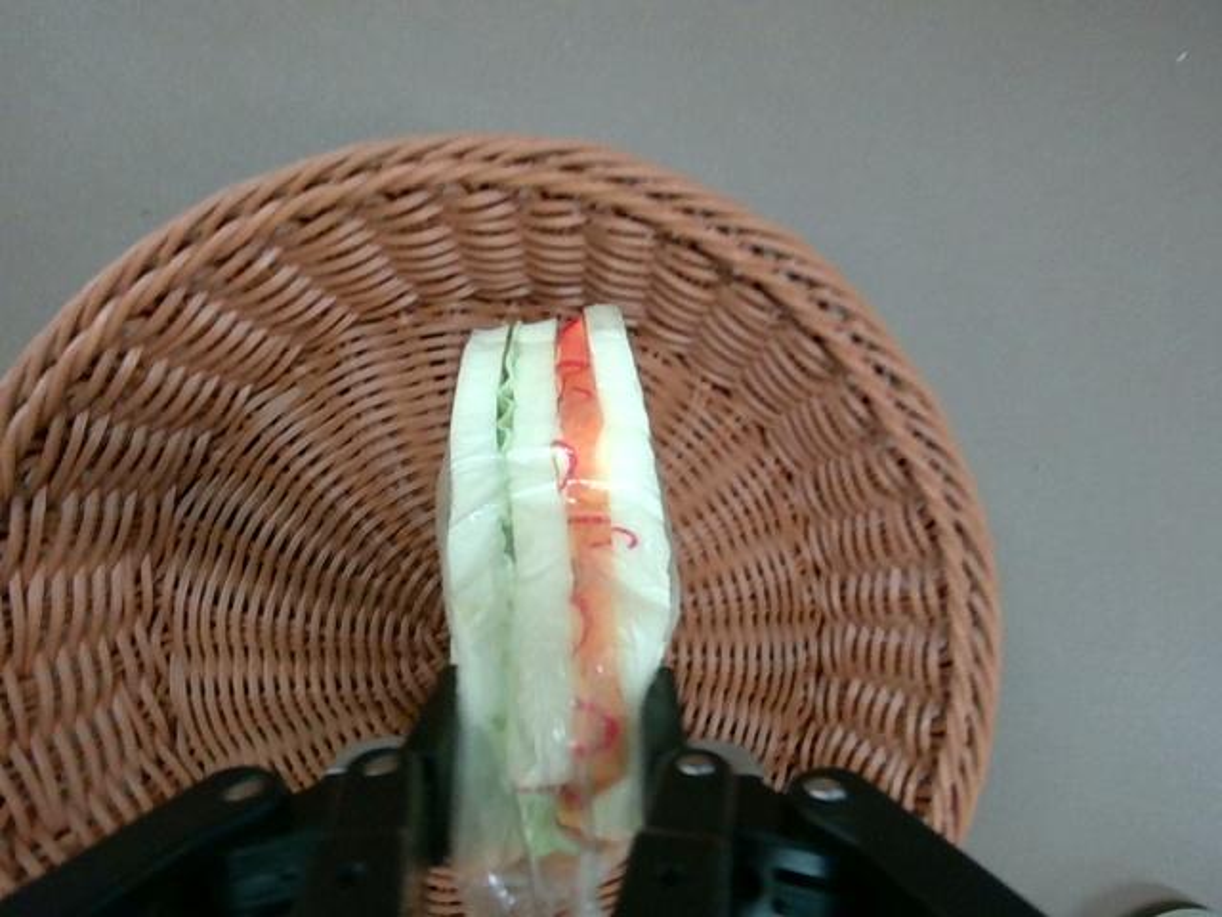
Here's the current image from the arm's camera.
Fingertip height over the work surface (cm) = 9.7
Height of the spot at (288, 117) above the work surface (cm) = 0.0
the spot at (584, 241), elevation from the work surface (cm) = 4.1
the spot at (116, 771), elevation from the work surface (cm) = 2.6
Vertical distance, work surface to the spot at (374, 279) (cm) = 2.8
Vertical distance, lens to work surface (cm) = 25.8
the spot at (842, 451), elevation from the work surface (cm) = 3.9
